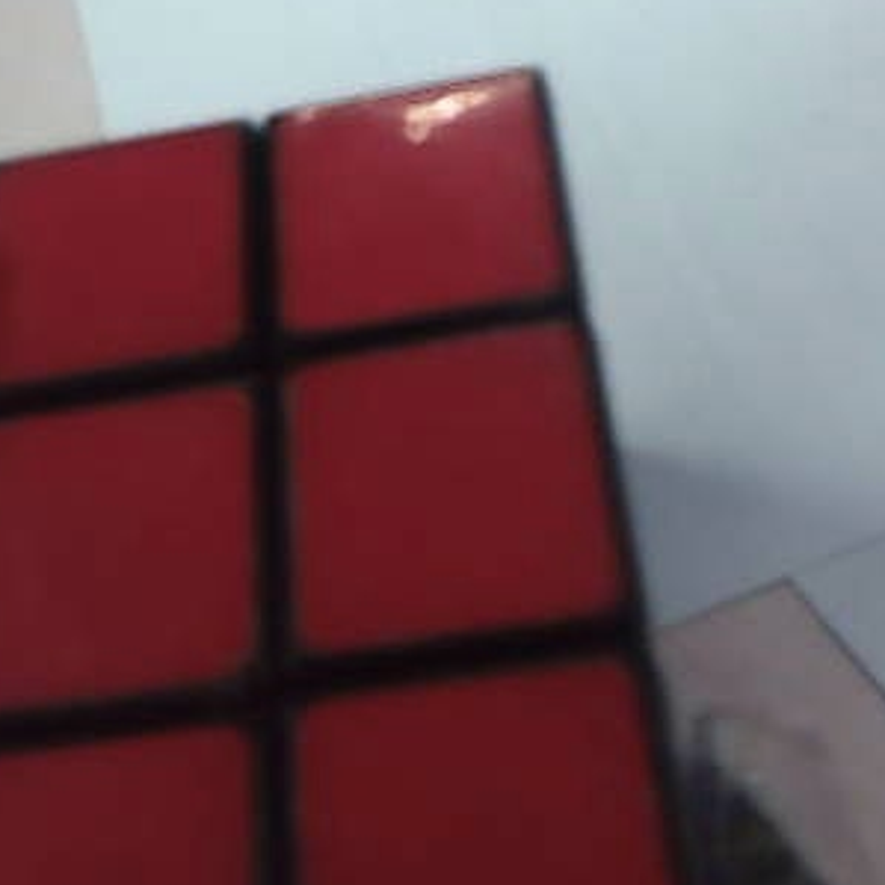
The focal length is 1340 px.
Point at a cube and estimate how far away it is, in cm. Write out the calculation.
Location: (480, 815)
Opposite edges: (297, 830), (664, 819)
Span in the image = √((664 - 297)² + (830 - 819)²) = 367 px
Actual span ≈ 1.8 cm
Distance from the camera = focal length · actual span / span in the image = 1340 · 1.8 / 367 = 6.6 cm
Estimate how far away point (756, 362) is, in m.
0.13
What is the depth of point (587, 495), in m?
0.07
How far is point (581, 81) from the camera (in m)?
0.16
